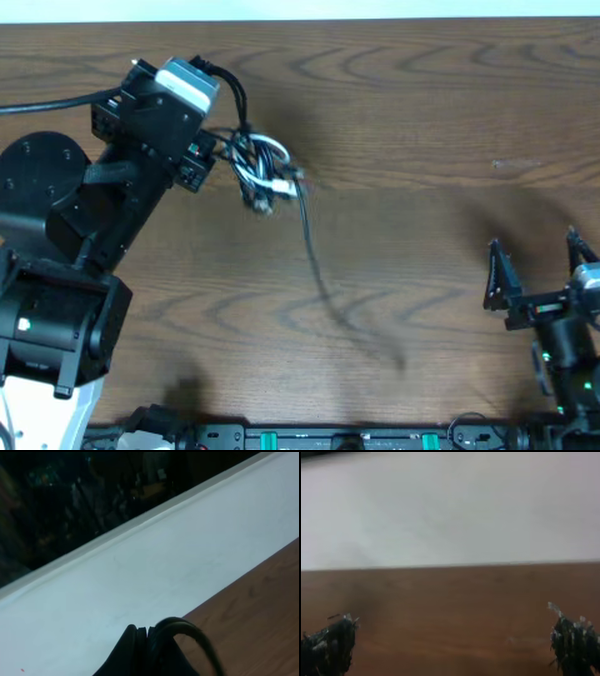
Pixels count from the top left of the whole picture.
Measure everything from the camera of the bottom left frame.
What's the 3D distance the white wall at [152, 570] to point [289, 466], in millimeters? It comes to 603 millimeters.
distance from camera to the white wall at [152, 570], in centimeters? It's roughly 60.2 centimeters from the lens.
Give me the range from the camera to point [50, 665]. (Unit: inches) It's 22.3 inches away.
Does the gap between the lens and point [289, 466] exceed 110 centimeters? No.
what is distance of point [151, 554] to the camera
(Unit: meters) The camera is 0.584 meters from point [151, 554].
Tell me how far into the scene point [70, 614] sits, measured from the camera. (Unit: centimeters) About 54.1 centimeters from the camera.
